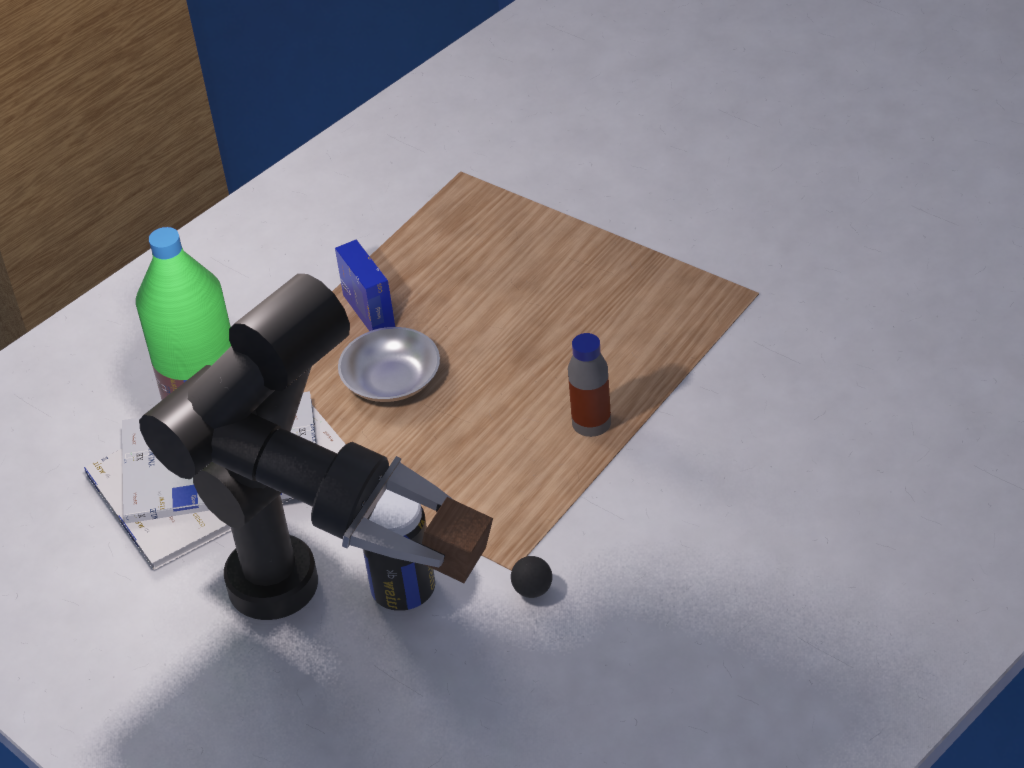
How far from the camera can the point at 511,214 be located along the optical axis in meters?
2.625

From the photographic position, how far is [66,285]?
3.613 meters

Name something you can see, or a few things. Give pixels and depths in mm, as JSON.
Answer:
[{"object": "cube", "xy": [458, 538], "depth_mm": 1875}, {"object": "bottle", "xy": [589, 387], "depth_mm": 2300}]

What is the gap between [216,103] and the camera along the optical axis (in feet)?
14.239

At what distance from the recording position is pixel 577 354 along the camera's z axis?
2.279 meters

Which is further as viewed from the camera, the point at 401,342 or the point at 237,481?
the point at 401,342

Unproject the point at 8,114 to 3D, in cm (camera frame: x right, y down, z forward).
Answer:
(-78.1, -41.8, 334.7)

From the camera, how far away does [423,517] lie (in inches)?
84.52

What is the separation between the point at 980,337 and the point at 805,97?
0.476 meters

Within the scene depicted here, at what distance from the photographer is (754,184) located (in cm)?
263.4

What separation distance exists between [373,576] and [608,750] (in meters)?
0.301

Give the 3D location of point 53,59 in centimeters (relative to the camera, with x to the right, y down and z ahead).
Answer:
(-71.5, -50.6, 336.3)

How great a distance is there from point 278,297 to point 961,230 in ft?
3.316

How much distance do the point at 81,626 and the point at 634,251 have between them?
79.2 cm

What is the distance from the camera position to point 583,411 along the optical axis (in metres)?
2.328

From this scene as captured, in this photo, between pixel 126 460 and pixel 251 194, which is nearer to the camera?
pixel 126 460

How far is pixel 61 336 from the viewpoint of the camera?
253.5 cm

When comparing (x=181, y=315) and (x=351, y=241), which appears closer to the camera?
(x=181, y=315)
